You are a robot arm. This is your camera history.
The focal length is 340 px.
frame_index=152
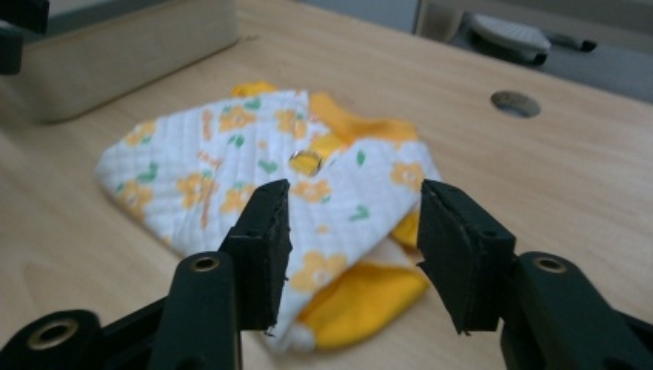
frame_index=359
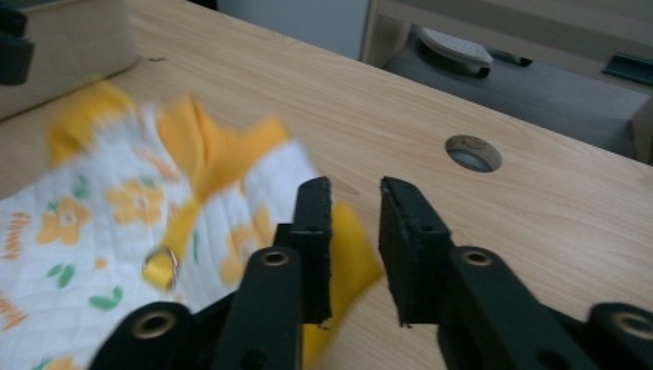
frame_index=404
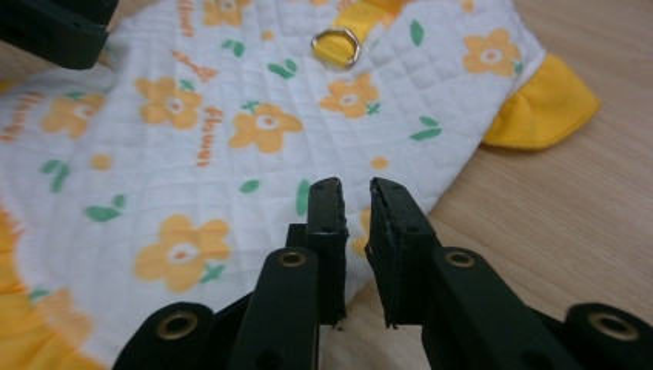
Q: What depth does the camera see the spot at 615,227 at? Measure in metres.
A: 0.132 m.
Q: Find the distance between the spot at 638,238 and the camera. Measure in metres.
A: 0.129 m.
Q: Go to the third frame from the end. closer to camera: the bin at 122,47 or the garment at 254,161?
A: The garment.
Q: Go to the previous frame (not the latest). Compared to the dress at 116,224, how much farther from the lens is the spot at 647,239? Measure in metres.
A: 0.051 m.
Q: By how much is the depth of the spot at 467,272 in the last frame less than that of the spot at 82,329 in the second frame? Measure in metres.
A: 0.089 m.
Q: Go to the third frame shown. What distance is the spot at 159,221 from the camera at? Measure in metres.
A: 0.119 m.
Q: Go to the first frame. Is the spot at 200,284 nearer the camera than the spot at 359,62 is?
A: Yes.
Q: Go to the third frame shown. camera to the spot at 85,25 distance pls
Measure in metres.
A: 0.139 m.
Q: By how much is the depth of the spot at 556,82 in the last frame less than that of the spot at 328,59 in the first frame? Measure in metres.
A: 0.249 m.
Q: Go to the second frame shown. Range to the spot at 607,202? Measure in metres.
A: 0.258 m.
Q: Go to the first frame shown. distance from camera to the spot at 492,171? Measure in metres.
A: 0.273 m.
